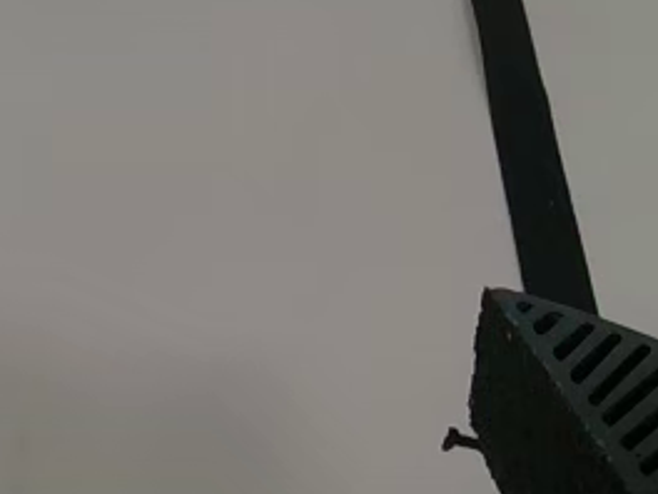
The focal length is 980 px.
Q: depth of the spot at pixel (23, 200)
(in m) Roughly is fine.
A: I'd estimate 0.37 m.
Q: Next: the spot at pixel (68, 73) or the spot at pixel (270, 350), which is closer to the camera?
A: The spot at pixel (270, 350) is closer to the camera.
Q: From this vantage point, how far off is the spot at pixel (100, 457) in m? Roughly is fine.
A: I'd estimate 0.30 m.
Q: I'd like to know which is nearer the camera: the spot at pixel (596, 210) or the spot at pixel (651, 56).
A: It looks like the spot at pixel (596, 210) is nearer.
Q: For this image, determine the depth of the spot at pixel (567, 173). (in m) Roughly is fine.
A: The camera is 0.40 m from the spot at pixel (567, 173).
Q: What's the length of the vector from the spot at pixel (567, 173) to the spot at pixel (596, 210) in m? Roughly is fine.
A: It's about 0.02 m.
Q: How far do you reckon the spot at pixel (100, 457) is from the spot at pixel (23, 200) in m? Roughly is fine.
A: Around 0.12 m.
